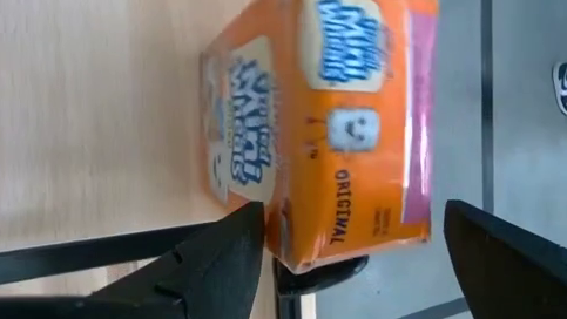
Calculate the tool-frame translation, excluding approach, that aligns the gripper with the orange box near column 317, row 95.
left 1.2cm, then up 3.7cm

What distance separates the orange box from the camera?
around 8.5cm

